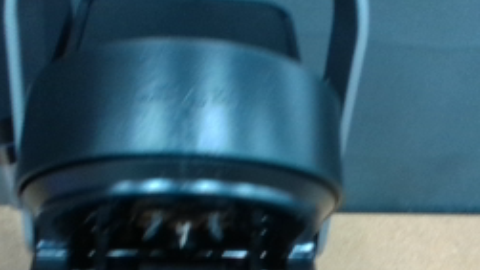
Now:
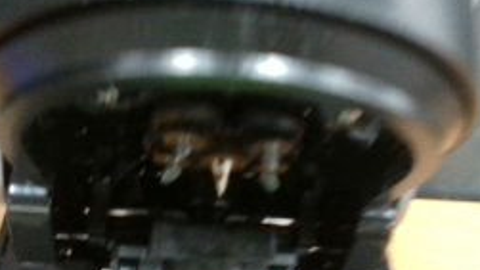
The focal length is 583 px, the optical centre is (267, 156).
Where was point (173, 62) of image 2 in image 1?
[144, 185]
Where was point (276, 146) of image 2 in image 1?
[216, 215]
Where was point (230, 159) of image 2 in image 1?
[189, 222]
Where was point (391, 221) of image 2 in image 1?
[311, 253]
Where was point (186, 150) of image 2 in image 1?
[158, 221]
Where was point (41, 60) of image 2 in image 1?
[66, 184]
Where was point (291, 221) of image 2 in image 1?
[245, 253]
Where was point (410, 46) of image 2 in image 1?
[284, 168]
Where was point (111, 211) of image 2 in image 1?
[110, 252]
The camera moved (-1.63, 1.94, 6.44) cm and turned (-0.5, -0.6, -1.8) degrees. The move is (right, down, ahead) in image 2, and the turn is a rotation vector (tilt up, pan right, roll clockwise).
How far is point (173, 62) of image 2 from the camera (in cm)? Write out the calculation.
Match in image 1: (144, 185)
Lens distortion: small
Without the rotation = (144, 185) rotated by (0.5, 0.6, 1.8) degrees = (150, 176)
Parallax in y = 176 − 62 = 114 px
Pixels from centre = 176 − 156 = 20 px
Depth = (focal length × move down − pixels from centre × move ahead) ÷ parallax = (583 × 1.94 − 20 × 6.44) ÷ 114 = (1131.02 − 128.8) ÷ 114 = 1002.22 ÷ 114 = 8.8 cm
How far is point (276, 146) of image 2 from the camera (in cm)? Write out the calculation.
Match in image 1: (216, 215)
Lens distortion: small
Without the rotation = (216, 215) rotated by (0.5, 0.6, 1.8) degrees = (220, 208)
Parallax in y = 208 − 146 = 62 px
Pixels from centre = 208 − 156 = 52 px
Depth = (focal length × move down − pixels from centre × move ahead) ÷ parallax = (583 × 1.94 − 52 × 6.44) ÷ 62 = (1131.02 − 334.88) ÷ 62 = 796.14 ÷ 62 = 12.8 cm
